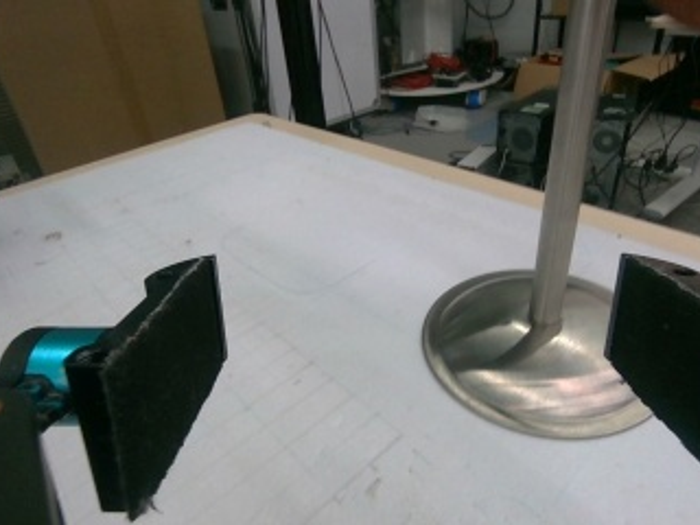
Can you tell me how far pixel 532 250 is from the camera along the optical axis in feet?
1.237

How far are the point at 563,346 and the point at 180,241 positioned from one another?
34.7 centimetres

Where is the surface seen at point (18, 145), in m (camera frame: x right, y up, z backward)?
(-1.535, 0.544, -2.239)

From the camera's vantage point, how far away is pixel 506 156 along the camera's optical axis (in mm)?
1727

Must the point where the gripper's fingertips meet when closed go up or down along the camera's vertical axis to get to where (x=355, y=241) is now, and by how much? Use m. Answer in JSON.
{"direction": "up", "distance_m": 0.025}

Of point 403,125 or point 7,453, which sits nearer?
point 7,453

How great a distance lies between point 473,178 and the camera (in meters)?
0.509

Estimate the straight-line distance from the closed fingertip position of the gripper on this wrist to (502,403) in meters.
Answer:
0.169

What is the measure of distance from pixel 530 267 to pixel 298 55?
4.439 ft

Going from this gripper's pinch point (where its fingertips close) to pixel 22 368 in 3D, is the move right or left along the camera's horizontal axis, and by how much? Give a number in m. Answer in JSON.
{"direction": "left", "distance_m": 0.061}

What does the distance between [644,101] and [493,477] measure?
2.689m

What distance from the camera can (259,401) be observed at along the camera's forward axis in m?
0.279

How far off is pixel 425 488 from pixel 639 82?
8.437 feet

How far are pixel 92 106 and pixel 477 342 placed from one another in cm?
192.0

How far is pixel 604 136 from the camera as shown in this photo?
1553mm

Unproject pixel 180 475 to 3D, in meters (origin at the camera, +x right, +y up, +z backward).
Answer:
(-0.086, -0.108, -0.243)

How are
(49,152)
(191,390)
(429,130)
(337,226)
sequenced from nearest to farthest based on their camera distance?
(191,390) < (337,226) < (49,152) < (429,130)

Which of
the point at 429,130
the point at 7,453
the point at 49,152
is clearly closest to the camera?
the point at 7,453

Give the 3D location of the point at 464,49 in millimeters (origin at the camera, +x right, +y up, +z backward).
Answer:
(785, 1454, -3203)

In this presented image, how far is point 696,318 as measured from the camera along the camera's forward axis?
7.1 centimetres

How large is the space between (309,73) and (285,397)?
1.435 metres

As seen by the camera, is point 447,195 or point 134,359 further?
point 447,195

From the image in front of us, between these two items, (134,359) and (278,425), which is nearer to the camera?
(134,359)

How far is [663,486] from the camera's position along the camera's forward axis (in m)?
0.208

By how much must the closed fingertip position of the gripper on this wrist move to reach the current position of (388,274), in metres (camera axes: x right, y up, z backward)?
(0.018, -0.003, -0.260)

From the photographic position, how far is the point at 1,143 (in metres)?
2.214

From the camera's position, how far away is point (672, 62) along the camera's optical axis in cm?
221.4
